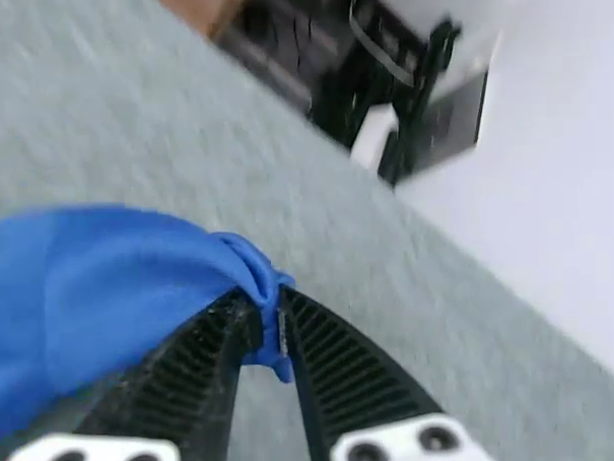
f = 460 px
Weighing the spot at pixel (530,136) against the spot at pixel (466,93) for camera distance, the nearer is the spot at pixel (530,136).
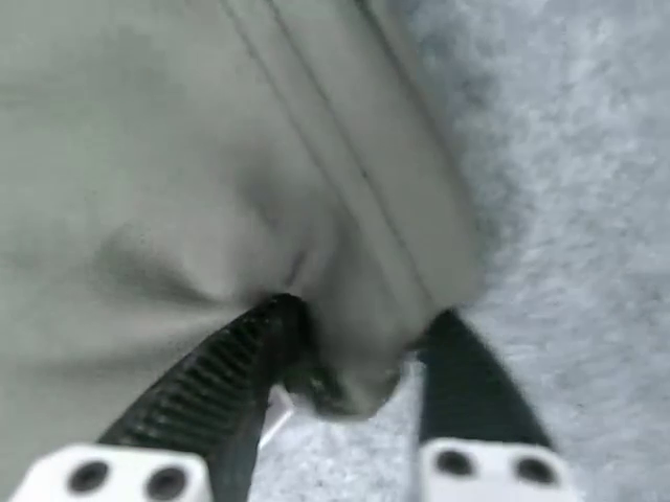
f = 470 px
Weighing the spot at pixel (344,341) against the spot at pixel (648,136) for camera distance, the nearer is the spot at pixel (648,136).
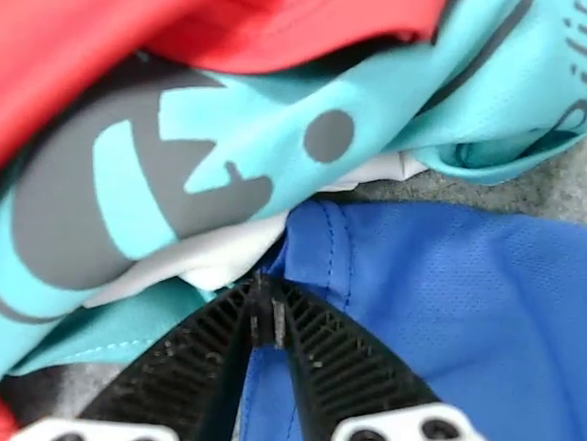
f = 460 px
Weighing the teal shirt at (181,168) against the spot at pixel (523,177) for camera distance, the nearer is the teal shirt at (181,168).
